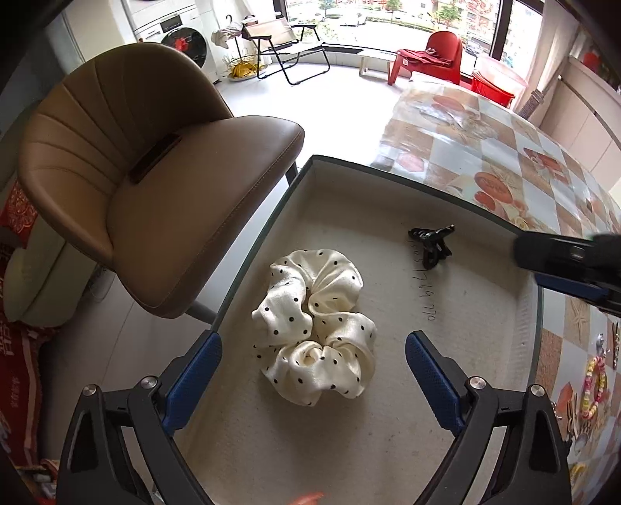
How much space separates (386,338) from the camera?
0.149 m

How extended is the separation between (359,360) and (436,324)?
67 millimetres

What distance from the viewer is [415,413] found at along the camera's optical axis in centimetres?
12.6

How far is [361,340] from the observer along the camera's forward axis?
0.406 feet

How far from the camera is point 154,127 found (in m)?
0.476

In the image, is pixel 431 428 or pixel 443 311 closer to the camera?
pixel 431 428

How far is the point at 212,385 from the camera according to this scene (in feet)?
0.458

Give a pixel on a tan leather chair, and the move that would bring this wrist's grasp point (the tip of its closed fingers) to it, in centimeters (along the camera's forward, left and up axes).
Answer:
[155, 194], offset (27.5, 32.8, 18.2)

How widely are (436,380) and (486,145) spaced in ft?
1.050

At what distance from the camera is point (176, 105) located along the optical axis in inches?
17.64

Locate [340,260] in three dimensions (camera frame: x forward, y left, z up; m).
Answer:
(0.153, -0.017, 0.004)

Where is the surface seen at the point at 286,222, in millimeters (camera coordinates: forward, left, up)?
(173, 20, 32)

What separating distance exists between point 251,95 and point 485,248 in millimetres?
1836

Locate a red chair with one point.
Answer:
(437, 54)

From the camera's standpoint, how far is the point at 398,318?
154 millimetres

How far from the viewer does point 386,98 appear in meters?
1.235

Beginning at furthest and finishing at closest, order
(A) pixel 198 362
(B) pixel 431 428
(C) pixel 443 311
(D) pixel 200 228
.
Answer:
(D) pixel 200 228 → (C) pixel 443 311 → (B) pixel 431 428 → (A) pixel 198 362

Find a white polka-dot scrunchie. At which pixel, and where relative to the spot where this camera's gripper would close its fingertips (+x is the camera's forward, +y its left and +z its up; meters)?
[317, 324], offset (0.004, -0.003, 0.001)

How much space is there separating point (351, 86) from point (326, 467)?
187.1cm

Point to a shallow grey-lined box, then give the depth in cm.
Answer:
[485, 350], 13.7 cm

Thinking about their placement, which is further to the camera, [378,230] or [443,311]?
[378,230]
